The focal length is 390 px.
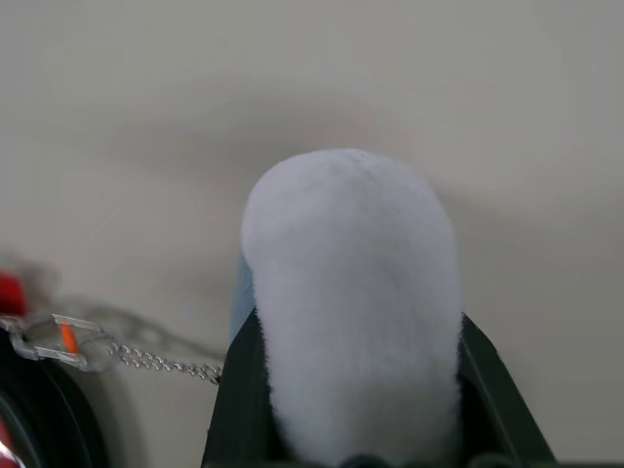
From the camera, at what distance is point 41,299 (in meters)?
0.127

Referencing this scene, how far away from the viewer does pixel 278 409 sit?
0.205 ft

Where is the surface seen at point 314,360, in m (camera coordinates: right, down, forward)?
(0.001, 0.020, 0.061)

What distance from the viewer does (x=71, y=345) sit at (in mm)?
122

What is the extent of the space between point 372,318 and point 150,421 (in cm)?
9.9

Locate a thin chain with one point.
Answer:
(147, 360)

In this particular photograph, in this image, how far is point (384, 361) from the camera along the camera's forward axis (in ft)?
0.198

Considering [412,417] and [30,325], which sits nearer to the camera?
[412,417]

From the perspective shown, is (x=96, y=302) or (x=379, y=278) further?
(x=96, y=302)

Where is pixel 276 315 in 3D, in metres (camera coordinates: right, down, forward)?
(-0.005, 0.014, 0.065)

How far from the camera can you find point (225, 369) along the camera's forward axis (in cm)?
6.4

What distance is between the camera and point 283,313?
0.064m

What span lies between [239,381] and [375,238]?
0.105 feet

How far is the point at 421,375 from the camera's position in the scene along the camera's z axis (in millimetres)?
61

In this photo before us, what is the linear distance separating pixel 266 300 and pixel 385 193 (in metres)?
0.028

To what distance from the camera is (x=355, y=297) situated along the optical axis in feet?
0.201
